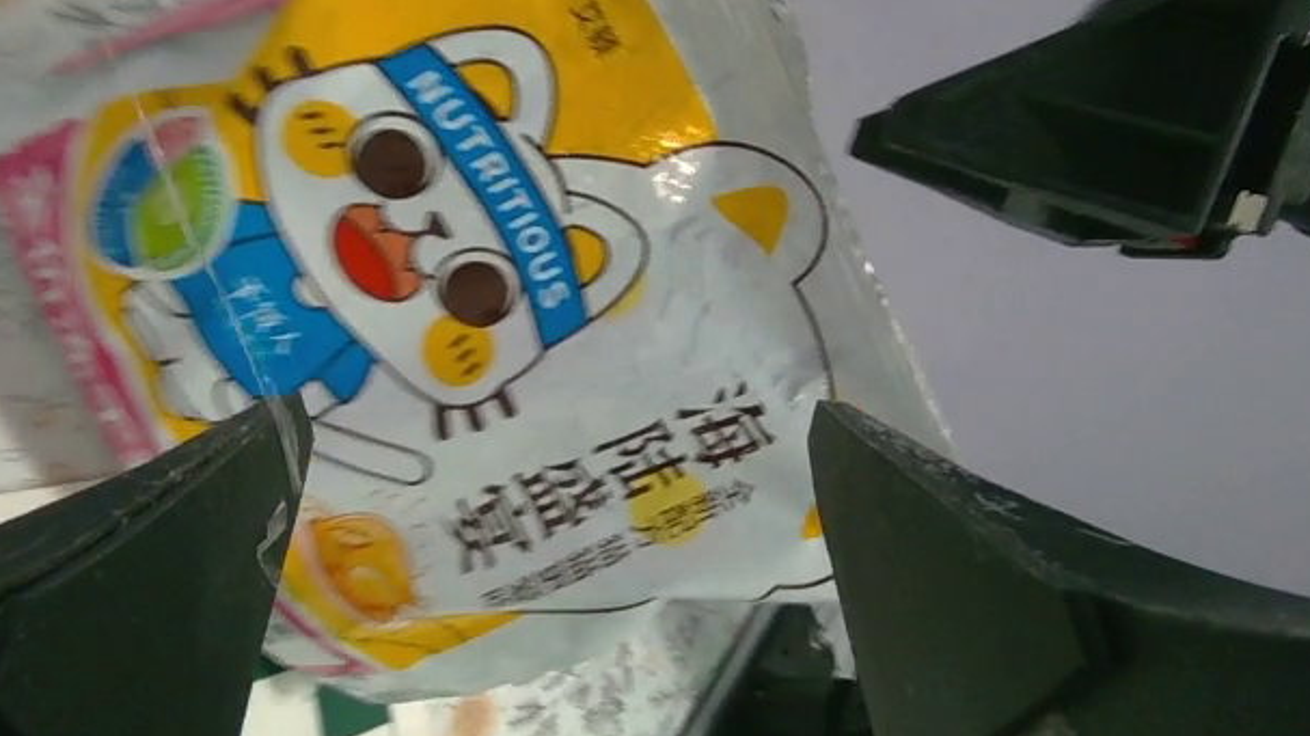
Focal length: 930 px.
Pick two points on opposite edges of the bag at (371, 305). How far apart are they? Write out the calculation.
Actual size: about 24.8 cm
Edges: (106, 429), (807, 104)
Apparent size = sqrt((807 - 106)^2 + (429 - 104)^2) = 773 px
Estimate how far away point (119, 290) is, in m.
0.284
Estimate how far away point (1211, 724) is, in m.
0.057
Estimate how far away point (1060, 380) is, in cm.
73.7
